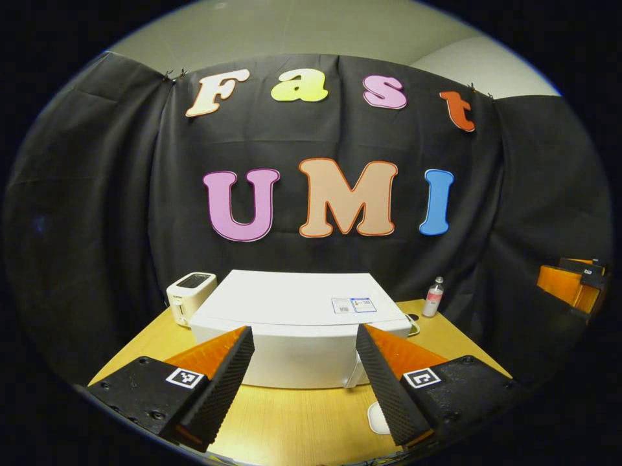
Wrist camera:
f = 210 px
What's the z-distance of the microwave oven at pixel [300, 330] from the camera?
Close to 0.290 metres.
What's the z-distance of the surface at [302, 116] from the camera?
Close to 0.687 metres.
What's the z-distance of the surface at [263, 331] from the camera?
Close to 0.279 metres.
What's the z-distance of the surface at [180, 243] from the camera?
Close to 0.732 metres.
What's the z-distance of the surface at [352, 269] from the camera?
Close to 0.735 metres.
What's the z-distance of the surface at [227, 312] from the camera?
Close to 0.315 metres.
